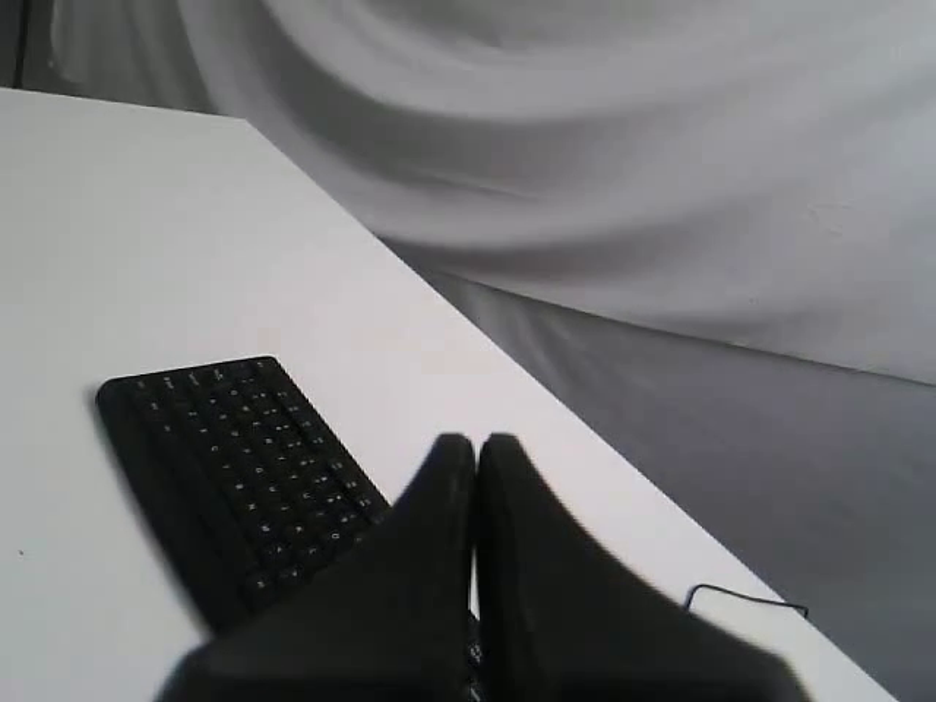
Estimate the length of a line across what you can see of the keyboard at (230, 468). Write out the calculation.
Real size: about 14.8 cm
Opposite edges: (148, 518), (319, 415)
Size in pixels = sqrt((319 - 148)^2 + (518 - 415)^2) = 200 px
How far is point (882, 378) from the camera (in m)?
1.023
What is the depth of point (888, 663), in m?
1.076
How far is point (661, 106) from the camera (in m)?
1.109
